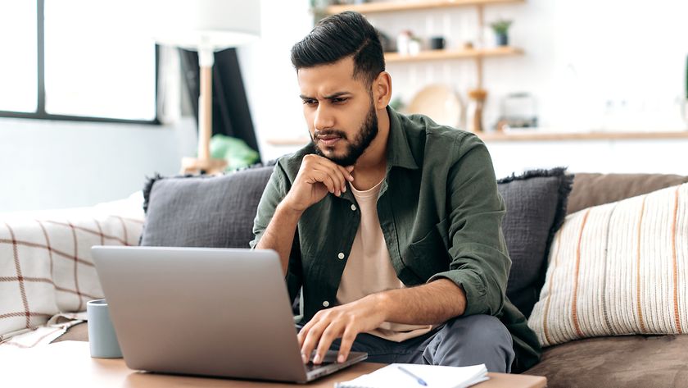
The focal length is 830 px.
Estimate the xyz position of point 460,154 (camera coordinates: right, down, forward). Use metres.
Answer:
(0.25, -0.08, 1.78)

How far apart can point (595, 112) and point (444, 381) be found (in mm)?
3844

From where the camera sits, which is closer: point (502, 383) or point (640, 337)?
point (502, 383)

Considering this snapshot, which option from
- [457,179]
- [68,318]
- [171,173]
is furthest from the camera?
[171,173]

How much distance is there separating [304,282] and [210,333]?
2.28 ft

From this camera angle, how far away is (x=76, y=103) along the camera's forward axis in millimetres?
4512

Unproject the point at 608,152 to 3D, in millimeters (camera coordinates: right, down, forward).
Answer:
(1414, -224, 4465)

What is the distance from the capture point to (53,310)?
7.43ft

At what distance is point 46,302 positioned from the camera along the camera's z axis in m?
2.24

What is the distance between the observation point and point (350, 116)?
177cm

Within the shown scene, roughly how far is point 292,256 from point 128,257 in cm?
72

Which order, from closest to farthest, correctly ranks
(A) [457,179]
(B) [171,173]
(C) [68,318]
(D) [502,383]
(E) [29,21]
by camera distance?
(D) [502,383]
(A) [457,179]
(C) [68,318]
(E) [29,21]
(B) [171,173]

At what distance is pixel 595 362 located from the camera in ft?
5.71

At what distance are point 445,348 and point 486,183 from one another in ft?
1.34

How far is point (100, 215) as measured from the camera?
2527mm

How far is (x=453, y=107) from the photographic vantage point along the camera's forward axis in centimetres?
524

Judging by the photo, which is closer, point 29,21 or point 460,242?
point 460,242

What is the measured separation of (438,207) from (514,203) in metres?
0.42

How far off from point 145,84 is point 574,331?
3.76m

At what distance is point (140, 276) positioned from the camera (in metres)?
1.25

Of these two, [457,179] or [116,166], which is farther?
[116,166]

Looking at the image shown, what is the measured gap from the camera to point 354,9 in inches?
206

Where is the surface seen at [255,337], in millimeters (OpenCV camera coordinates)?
(-127, 204, 1189)
